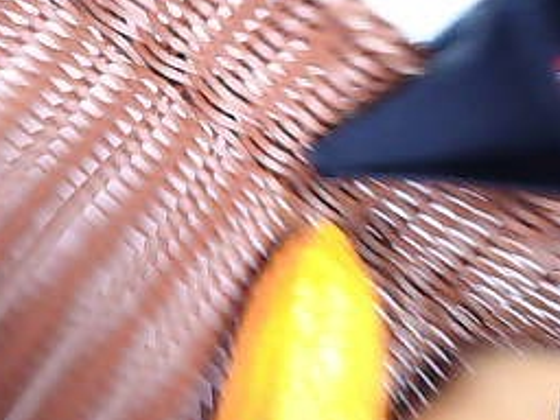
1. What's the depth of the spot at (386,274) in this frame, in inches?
13.0
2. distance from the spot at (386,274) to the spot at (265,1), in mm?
103
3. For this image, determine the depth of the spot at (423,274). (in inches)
12.9
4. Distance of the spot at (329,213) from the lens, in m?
0.322
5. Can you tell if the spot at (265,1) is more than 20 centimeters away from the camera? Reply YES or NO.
YES.
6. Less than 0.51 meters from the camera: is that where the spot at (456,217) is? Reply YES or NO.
YES.
